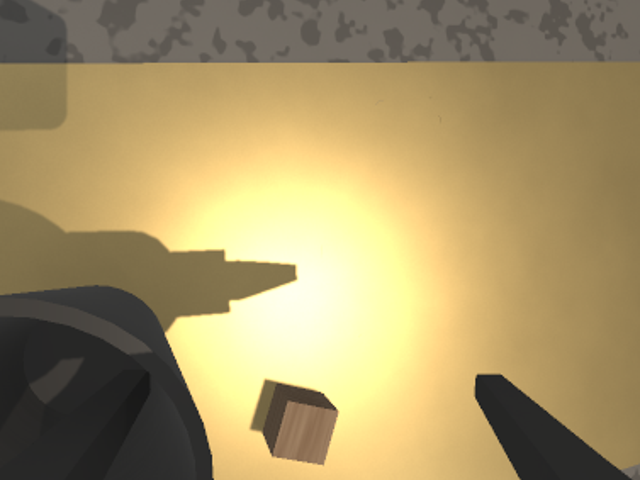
Question: Give the depth of the surface at (x=235, y=438) relative to the camera. In m, please.
Answer: 0.186

Question: Give the depth of the cup at (x=24, y=390) relative to the camera. In m, please.
Answer: 0.156

Question: Give the depth of the surface at (x=22, y=338) relative to the camera. In m, please.
Answer: 0.155

Question: Give the depth of the block at (x=299, y=424) relative to the camera. In m, please.
Answer: 0.172

Question: Give the depth of the surface at (x=457, y=333) relative to the camera. In m, please.
Answer: 0.213

